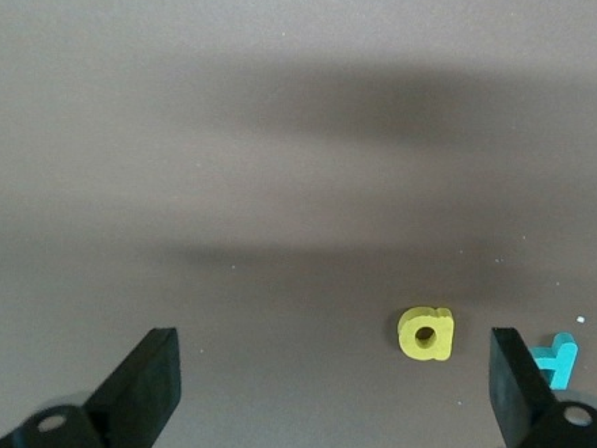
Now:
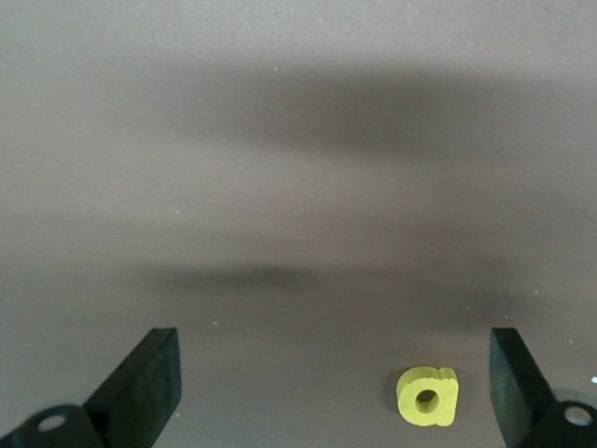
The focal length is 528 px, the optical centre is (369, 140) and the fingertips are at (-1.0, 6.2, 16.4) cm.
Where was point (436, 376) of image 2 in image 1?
[433, 314]
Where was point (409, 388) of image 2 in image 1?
[408, 326]
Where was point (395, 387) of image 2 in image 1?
[396, 325]
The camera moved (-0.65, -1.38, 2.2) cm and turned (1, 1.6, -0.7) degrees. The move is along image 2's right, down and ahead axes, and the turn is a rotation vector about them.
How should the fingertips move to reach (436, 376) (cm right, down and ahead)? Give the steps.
Same point in image 1: (433, 314)
Lens distortion: small
Corrected for the turn = (433, 314) rotated by (-1, -1.6, 0.7) degrees = (416, 324)
Parallax in y = 324 - 376 = -52 px
Pixels from centre = 324 - 140 = 184 px
Depth = (focal length * move down - pixels from centre * move ahead) / parallax = (528 * (-1.38) - 184 * 2.2) / (-52) = (-728.64 - 404.8) / (-52) = -1133.44 / (-52) = 21.8 cm
Right of the camera = (x - centre x) * depth / focal length = (436 - 369) * 21.8 / 528 = 2.8 cm
Down from the camera = (y - centre y) * depth / focal length = (376 - 140) * 21.8 / 528 = 9.7 cm
From the fingertips = (right, down, depth) - fingertips = (2.8, 9.7, 21.8) - (-1.0, 6.2, 16.4) = (3.8, 3.5, 5.4) cm
If I closed now, would that point be between the fingertips? no
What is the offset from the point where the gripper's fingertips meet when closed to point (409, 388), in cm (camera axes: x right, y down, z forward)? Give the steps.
Same point in image 1: (408, 326)
Lens distortion: small
Corrected for the turn = (408, 326) rotated by (-1, -1.6, 0.7) degrees = (391, 336)
Parallax in y = 336 - 388 = -52 px
Pixels from centre = 336 - 140 = 196 px
Depth = (focal length * move down - pixels from centre * move ahead) / parallax = (528 * (-1.38) - 196 * 2.2) / (-52) = (-728.64 - 431.2) / (-52) = -1159.84 / (-52) = 22.3 cm
Right of the camera = (x - centre x) * depth / focal length = (409 - 369) * 22.3 / 528 = 1.7 cm
Down from the camera = (y - centre y) * depth / focal length = (388 - 140) * 22.3 / 528 = 10.5 cm
From the fingertips = (right, down, depth) - fingertips = (1.7, 10.5, 22.3) - (-1.0, 6.2, 16.4) = (2.7, 4.3, 5.9) cm
If I closed now, would that point be between the fingertips? no
